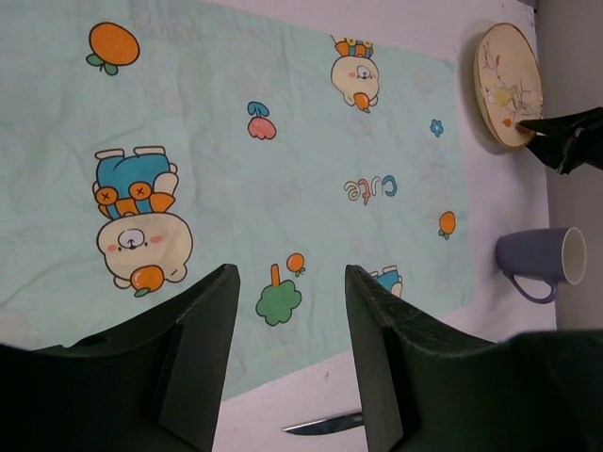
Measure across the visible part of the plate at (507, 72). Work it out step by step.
Physical span ≈ 19.9 cm
Edge pixels: (500, 24), (516, 148)
Span in the image = √((516 − 500)² + (148 − 24)²) = 125 px
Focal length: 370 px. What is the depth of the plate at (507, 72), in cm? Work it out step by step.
Distance from the camera = focal length × physical span ÷ span in the image = 370 × 19.9 ÷ 125 = 58.9 cm
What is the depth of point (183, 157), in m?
0.316
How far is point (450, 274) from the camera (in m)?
0.527
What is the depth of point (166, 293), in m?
0.307
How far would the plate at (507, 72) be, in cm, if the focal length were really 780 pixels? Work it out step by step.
Distance from the camera = focal length × physical span ÷ span in the image = 780 × 19.9 ÷ 125 = 124.2 cm
